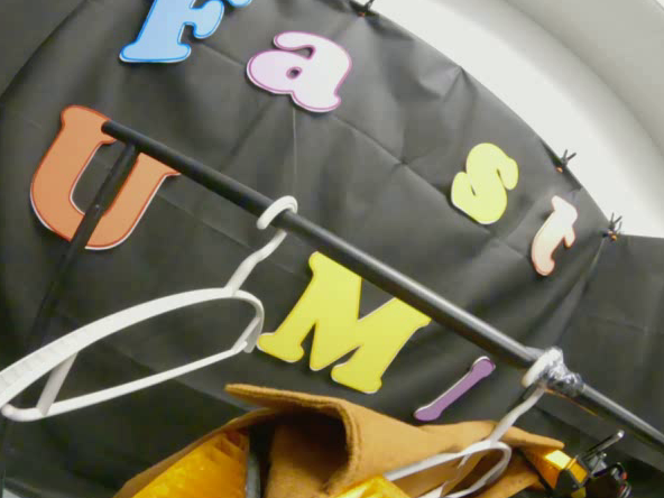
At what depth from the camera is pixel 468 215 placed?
0.845 metres

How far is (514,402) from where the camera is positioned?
0.851 metres

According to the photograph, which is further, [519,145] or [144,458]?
[519,145]

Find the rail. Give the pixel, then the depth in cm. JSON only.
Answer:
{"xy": [366, 269], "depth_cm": 22.8}

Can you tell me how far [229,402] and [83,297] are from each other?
1.284ft

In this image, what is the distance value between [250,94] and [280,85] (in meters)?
0.069

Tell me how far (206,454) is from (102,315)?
64.7cm

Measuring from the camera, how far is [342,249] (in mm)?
232

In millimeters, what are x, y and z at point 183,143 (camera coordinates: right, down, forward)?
(-290, -248, 650)

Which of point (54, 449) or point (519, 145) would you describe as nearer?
point (54, 449)

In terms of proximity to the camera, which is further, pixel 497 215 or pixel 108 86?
pixel 497 215

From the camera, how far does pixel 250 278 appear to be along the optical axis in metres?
0.682

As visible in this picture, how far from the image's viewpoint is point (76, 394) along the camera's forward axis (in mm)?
566

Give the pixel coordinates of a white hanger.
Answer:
(496, 443)

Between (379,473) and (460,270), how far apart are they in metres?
0.819

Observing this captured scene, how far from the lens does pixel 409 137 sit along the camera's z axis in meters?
0.802

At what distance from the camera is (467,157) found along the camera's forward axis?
83.8 centimetres

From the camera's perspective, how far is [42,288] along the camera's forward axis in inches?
21.45

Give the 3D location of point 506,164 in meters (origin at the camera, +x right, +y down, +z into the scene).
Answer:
(0.478, -0.260, 0.871)

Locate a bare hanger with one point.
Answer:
[97,361]
